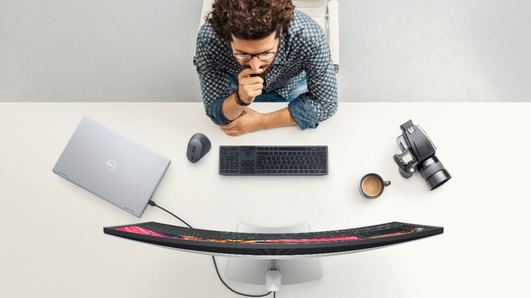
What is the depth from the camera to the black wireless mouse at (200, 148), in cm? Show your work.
Edges: (186, 157), (208, 138)
Real size across the view: about 9.9 cm
Size in the image = sqrt((208 - 186)^2 + (157 - 138)^2) = 29 px
Focal length: about 380 px
Distance from the camera = focal length * real size / size in the image = 380 * 9.9 / 29 = 129.7 cm
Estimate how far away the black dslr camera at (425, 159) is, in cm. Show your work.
Edges: (401, 124), (436, 188)
Real size across the view: about 23.2 cm
Size in the image = sqrt((436 - 401)^2 + (188 - 124)^2) = 73 px
Distance from the camera = focal length * real size / size in the image = 380 * 23.2 / 73 = 120.8 cm
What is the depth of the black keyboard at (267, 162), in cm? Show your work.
Edges: (219, 161), (328, 162)
Real size across the view: about 37.3 cm
Size in the image = sqrt((328 - 219)^2 + (162 - 161)^2) = 109 px
Distance from the camera = focal length * real size / size in the image = 380 * 37.3 / 109 = 130.0 cm
